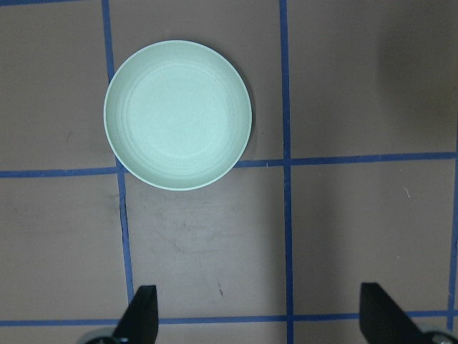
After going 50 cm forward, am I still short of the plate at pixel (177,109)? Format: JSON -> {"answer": false}
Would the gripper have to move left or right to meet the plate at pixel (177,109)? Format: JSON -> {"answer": "left"}
